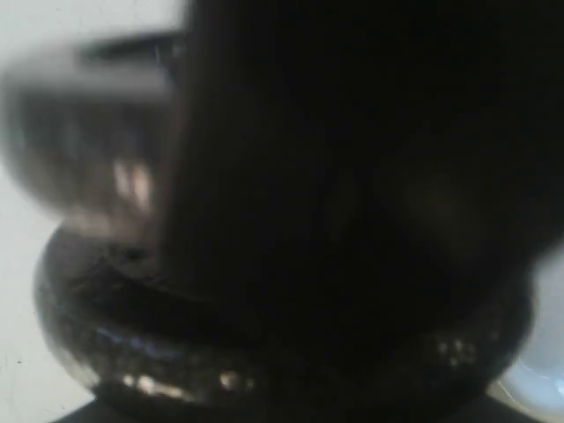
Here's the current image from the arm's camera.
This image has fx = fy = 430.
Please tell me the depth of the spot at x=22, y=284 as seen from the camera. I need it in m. 0.204
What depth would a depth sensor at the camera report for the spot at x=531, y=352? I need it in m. 0.213
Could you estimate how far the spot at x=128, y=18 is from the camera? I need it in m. 0.219
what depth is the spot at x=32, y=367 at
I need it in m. 0.200
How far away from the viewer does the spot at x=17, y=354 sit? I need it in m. 0.200
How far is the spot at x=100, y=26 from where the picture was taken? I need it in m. 0.218
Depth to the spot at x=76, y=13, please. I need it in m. 0.218
